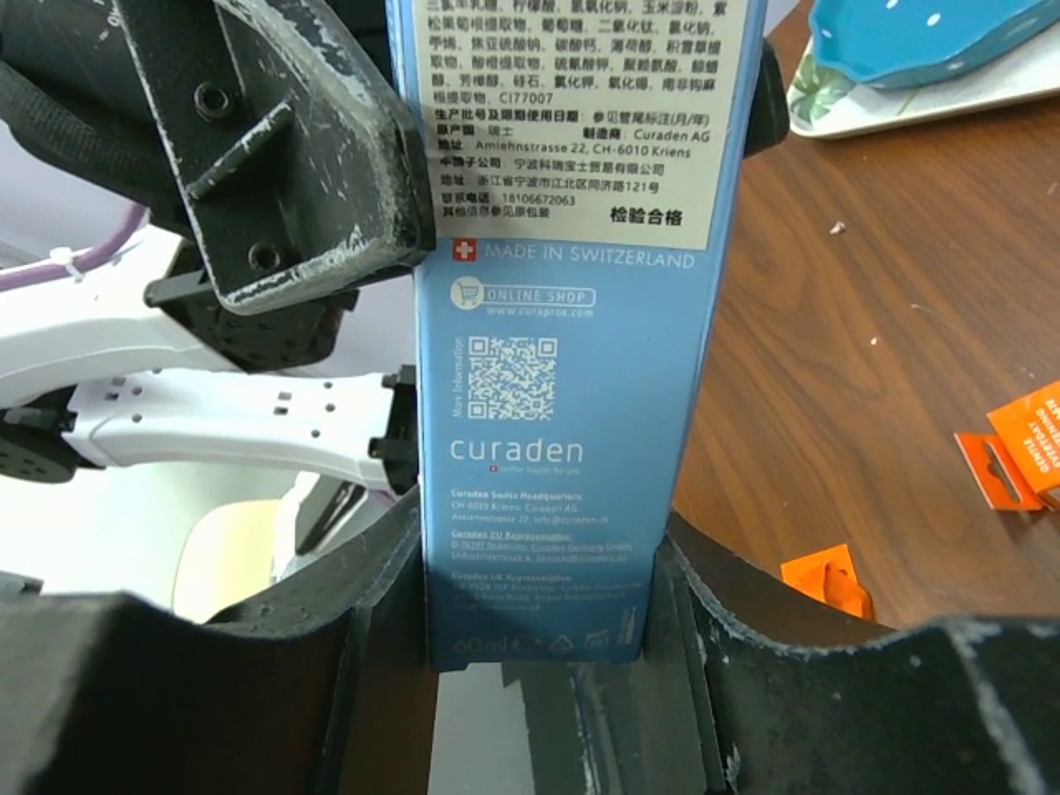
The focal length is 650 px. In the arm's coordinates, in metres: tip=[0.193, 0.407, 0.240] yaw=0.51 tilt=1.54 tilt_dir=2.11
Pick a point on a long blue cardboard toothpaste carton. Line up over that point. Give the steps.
Long blue cardboard toothpaste carton: pixel (587, 120)
Going straight down, the gripper lands at: (936, 668)
Offset right in the image ~ 0.072 m (measured parallel to the ground, though from here the point appears left of the landing spot)
Offset up in the image ~ -0.008 m (measured parallel to the ground, though from here the point appears above the landing spot)
Image right, in the arm's axes = (cos(yaw), sin(yaw)) = (cos(0.51), sin(0.51)) = (0.873, 0.488)
Image up, in the arm's axes = (-sin(yaw), cos(yaw)) = (-0.488, 0.873)
Move = offset right * image right + offset up * image up = 0.072 * (0.873, 0.488) + (-0.008) * (-0.488, 0.873) = (0.067, 0.028) m
Target = tip + move = (0.193, 0.407) + (0.067, 0.028) = (0.260, 0.435) m
Distance to move = sqrt(0.067**2 + 0.028**2) = 0.073 m
Lined up before moving (within 0.02 m)? 0.073 >= 0.02, so no
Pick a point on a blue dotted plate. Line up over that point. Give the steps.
Blue dotted plate: pixel (885, 42)
Going straight down, the gripper lands at: (936, 668)
Offset right in the image ~ 0.106 m (measured parallel to the ground, though from here the point appears left of the landing spot)
Offset up in the image ~ 0.344 m
Image right, in the arm's axes = (cos(yaw), sin(yaw)) = (cos(0.51), sin(0.51)) = (0.873, 0.488)
Image up, in the arm's axes = (-sin(yaw), cos(yaw)) = (-0.488, 0.873)
Move = offset right * image right + offset up * image up = 0.106 * (0.873, 0.488) + 0.344 * (-0.488, 0.873) = (-0.075, 0.352) m
Target = tip + move = (0.193, 0.407) + (-0.075, 0.352) = (0.118, 0.759) m
Distance to move = sqrt((-0.075)**2 + 0.352**2) = 0.360 m
Lined up before moving (within 0.02 m)? 0.360 >= 0.02, so no
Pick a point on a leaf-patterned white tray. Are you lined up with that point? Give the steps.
Leaf-patterned white tray: pixel (830, 106)
Going straight down, the gripper lands at: (936, 668)
Offset right in the image ~ 0.062 m (measured parallel to the ground, though from here the point appears left of the landing spot)
Offset up in the image ~ 0.341 m
Image right, in the arm's axes = (cos(yaw), sin(yaw)) = (cos(0.51), sin(0.51)) = (0.873, 0.488)
Image up, in the arm's axes = (-sin(yaw), cos(yaw)) = (-0.488, 0.873)
Move = offset right * image right + offset up * image up = 0.062 * (0.873, 0.488) + 0.341 * (-0.488, 0.873) = (-0.112, 0.328) m
Target = tip + move = (0.193, 0.407) + (-0.112, 0.328) = (0.081, 0.735) m
Distance to move = sqrt((-0.112)**2 + 0.328**2) = 0.347 m
Lined up (within 0.02 m)? 0.347 >= 0.02, so no
